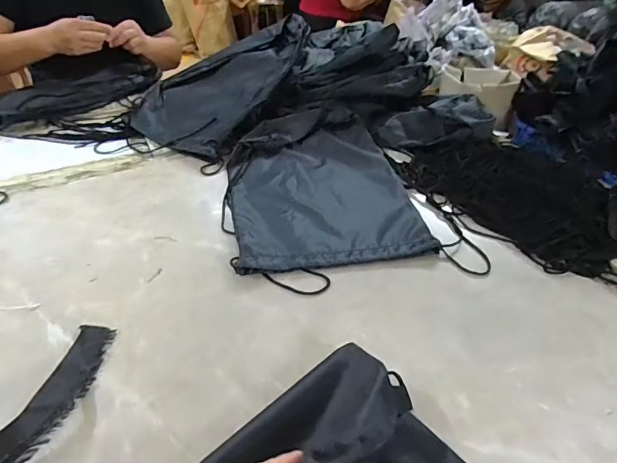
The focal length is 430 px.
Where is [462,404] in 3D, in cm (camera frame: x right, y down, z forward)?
(15.3, 17.2, 42.5)

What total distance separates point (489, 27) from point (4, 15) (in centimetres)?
176.4

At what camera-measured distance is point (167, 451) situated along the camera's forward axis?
388mm

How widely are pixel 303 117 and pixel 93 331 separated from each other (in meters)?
0.537

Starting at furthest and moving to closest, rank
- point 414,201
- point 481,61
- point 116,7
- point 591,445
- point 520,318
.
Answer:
1. point 481,61
2. point 116,7
3. point 414,201
4. point 520,318
5. point 591,445

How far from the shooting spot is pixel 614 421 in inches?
16.31

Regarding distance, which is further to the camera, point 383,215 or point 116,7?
point 116,7

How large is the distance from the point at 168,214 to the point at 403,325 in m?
0.387

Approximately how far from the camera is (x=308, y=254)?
22.90 inches

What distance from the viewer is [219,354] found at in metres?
0.469

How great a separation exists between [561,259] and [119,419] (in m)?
0.568

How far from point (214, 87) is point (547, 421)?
793mm

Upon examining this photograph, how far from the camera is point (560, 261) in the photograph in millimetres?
580

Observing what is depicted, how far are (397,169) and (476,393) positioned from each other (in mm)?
417

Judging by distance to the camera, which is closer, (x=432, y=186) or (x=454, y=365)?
(x=454, y=365)

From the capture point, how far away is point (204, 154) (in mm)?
768

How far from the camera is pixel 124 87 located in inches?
38.53

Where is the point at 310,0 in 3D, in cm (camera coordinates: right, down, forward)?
(1.1, -110.3, 204.8)

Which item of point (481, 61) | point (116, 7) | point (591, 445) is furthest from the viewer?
point (481, 61)

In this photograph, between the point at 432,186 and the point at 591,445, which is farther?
the point at 432,186

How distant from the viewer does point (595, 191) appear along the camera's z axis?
2.016 feet

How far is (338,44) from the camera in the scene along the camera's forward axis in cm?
105.5

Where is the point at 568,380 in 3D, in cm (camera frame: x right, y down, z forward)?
(26.9, 15.4, 44.4)
